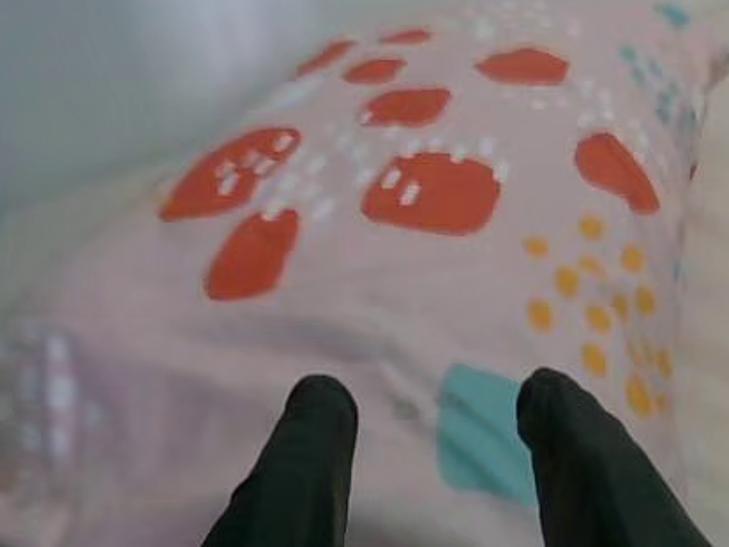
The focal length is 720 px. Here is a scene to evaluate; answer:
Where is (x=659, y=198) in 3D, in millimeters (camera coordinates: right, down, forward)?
(155, -40, 377)

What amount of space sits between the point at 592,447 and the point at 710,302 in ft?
1.406

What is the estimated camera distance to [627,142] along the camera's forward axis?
39.6 cm

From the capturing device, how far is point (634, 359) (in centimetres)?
28.5

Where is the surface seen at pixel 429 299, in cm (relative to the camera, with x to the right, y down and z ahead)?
(2.5, 1.0, 28.2)

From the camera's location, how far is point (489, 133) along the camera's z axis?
37.4 centimetres

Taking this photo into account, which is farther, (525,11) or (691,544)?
(525,11)

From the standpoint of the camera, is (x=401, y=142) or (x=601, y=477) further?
(x=401, y=142)

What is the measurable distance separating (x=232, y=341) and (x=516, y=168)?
0.161m

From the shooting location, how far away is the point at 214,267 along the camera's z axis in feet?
1.043

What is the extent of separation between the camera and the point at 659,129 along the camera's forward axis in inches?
17.01

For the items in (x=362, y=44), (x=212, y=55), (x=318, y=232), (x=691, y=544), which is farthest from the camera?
(x=212, y=55)

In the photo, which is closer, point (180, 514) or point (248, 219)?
point (180, 514)

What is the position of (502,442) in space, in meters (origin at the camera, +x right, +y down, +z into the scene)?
(0.045, 0.055, 0.237)

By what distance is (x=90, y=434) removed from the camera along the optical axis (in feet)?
1.004

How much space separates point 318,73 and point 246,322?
9.49 inches

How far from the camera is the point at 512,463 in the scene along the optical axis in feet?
0.762

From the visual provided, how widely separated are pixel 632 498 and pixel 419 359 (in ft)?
0.620

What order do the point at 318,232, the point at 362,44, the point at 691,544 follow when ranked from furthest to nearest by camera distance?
the point at 362,44 > the point at 318,232 > the point at 691,544

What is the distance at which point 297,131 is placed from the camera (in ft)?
1.307

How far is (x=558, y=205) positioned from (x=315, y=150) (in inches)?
5.02

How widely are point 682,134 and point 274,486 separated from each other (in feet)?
1.513

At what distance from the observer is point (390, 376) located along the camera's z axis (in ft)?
0.850
